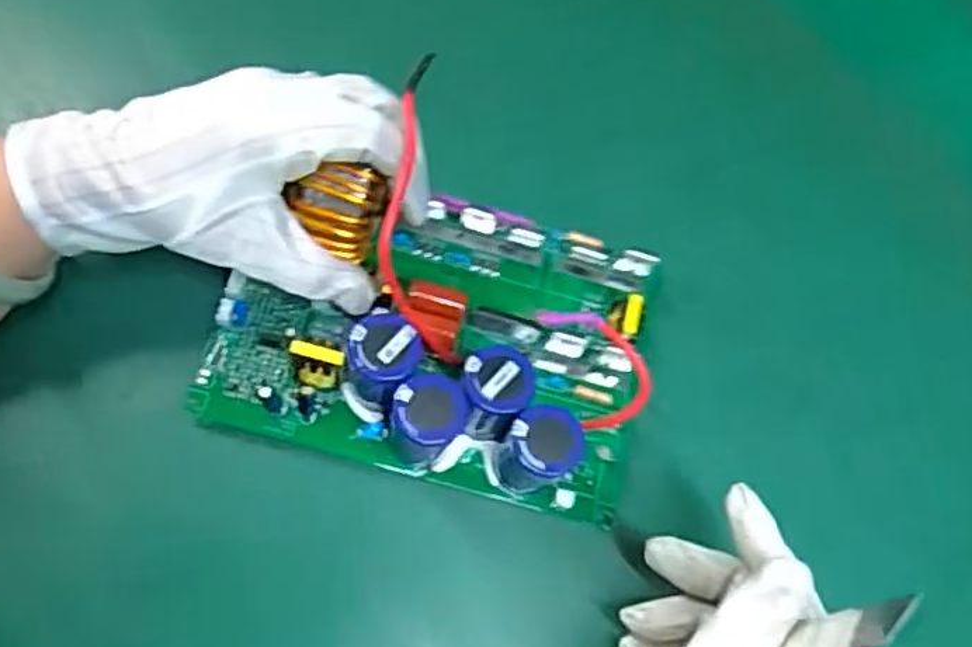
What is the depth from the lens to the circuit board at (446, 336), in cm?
36.4
